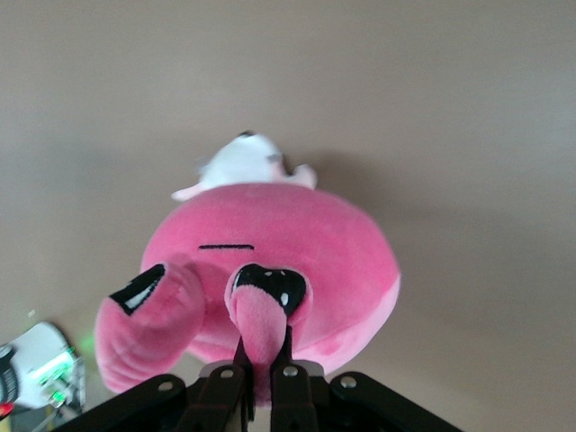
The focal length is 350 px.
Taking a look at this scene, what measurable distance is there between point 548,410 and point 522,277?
19.6 centimetres

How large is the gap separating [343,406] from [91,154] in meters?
0.766

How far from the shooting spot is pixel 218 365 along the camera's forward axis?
0.421 ft

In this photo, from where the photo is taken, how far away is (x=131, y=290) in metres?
0.172

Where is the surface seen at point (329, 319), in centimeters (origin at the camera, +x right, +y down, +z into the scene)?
(2.1, 5.3, 18.1)

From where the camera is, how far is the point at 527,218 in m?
0.439

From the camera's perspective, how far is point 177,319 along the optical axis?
0.169m

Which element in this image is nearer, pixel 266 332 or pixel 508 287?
pixel 266 332

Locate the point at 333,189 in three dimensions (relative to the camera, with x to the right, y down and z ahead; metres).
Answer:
(0.066, -0.042, 0.530)

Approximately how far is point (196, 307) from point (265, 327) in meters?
0.056

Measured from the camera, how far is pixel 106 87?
660mm

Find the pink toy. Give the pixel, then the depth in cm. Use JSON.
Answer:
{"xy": [288, 244], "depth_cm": 19.4}

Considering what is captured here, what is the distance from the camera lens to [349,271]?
0.200 metres

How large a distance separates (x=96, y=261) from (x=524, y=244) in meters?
0.809

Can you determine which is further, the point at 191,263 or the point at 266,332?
the point at 191,263

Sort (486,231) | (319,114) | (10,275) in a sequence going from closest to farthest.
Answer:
(486,231), (319,114), (10,275)

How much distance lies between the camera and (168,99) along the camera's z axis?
0.610 m

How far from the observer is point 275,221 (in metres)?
0.200
